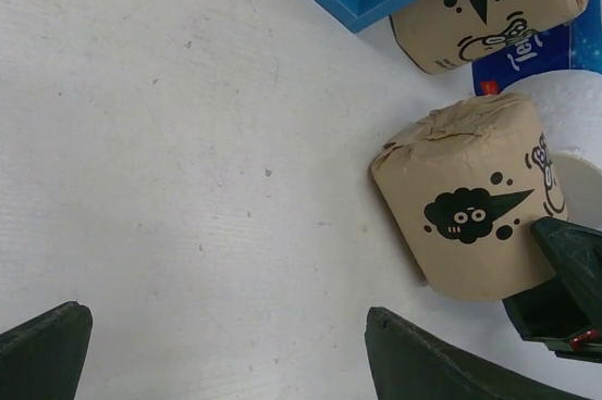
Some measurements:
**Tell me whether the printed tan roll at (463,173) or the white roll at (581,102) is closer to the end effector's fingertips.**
It's the printed tan roll that's closer.

